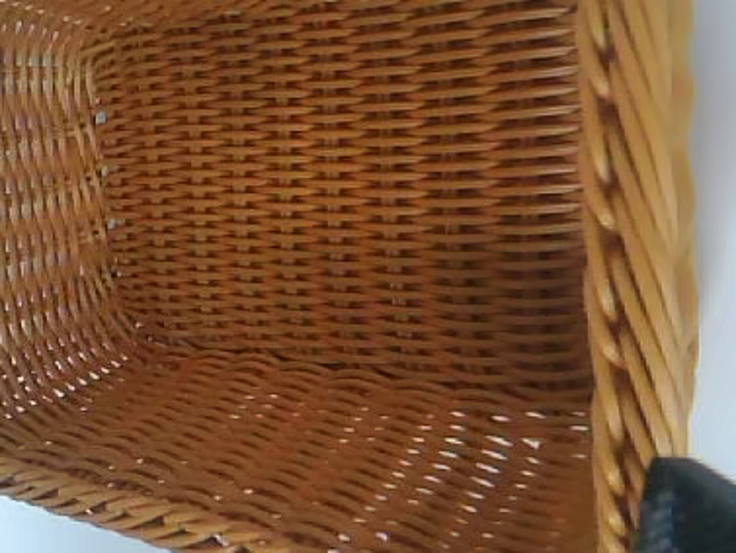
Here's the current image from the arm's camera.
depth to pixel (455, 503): 0.26 m
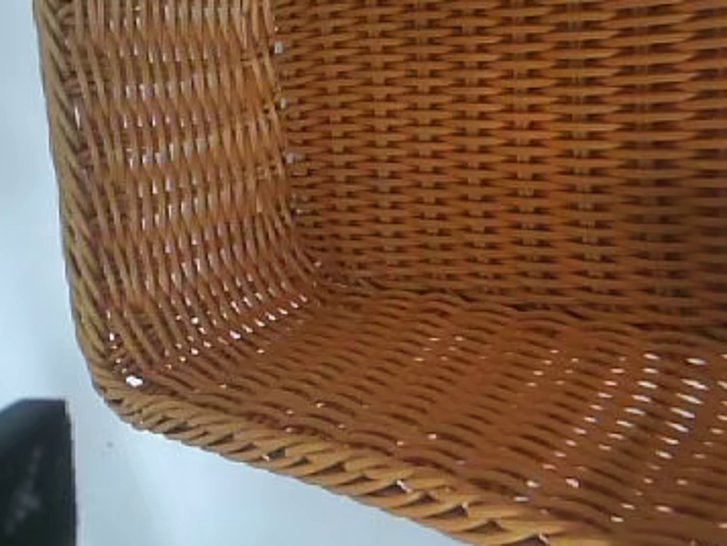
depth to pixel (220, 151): 0.40 m
